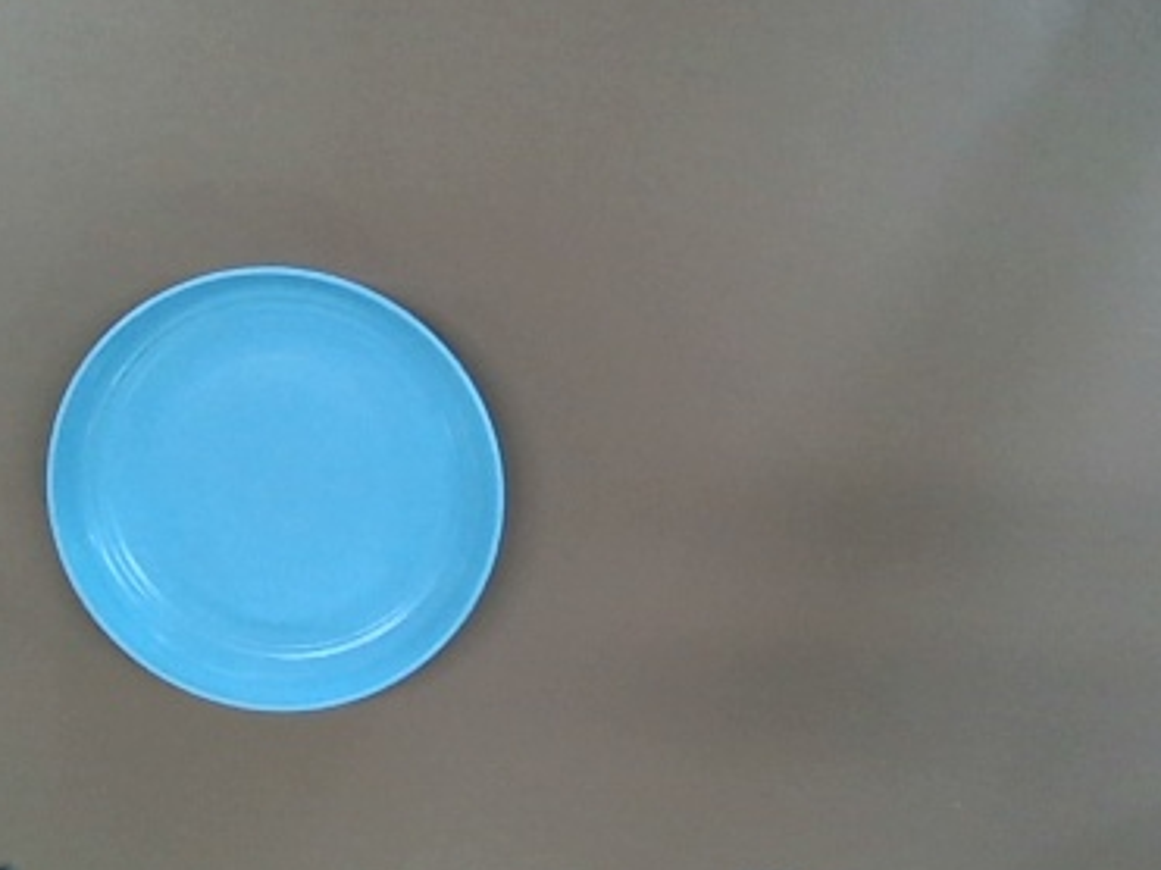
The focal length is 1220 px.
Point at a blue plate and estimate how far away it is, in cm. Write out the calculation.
Pixel: (276, 461)
Opposite edges: (48, 489), (502, 489)
Span in pixels = 502 - 48 = 454 px
True span ≈ 20.0 cm
Depth = focal length × true span / span in pixels = 1220 × 20.0 / 454 = 53.7 cm
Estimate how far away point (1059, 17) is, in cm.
50.2
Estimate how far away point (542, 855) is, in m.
0.586
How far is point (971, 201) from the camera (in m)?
0.519
